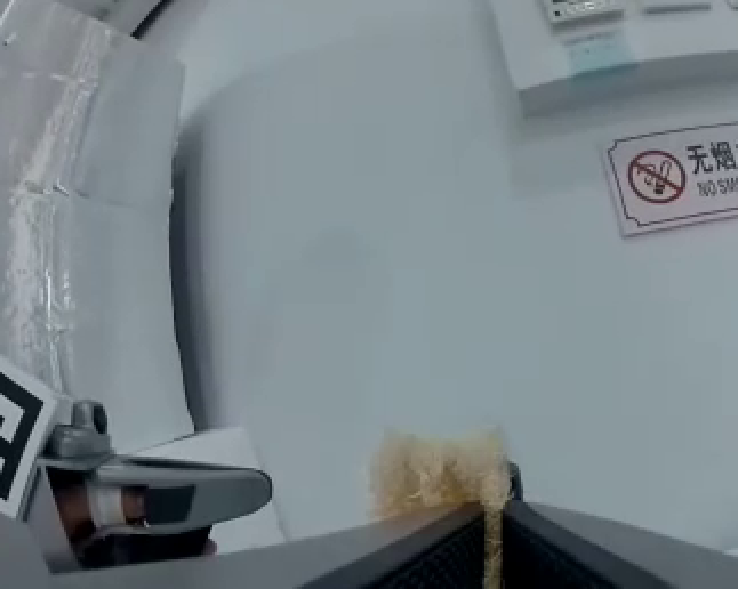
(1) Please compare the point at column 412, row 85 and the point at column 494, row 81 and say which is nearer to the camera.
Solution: the point at column 494, row 81
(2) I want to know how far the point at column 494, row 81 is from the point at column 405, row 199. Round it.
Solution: about 7 in
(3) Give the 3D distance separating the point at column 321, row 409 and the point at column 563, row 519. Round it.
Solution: about 16 in
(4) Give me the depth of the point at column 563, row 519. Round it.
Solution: about 3 in
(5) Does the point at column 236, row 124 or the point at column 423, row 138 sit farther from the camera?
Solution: the point at column 236, row 124
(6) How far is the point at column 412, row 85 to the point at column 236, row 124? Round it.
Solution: about 14 in
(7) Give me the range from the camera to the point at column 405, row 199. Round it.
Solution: about 17 in
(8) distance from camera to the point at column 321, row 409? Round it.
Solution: about 18 in
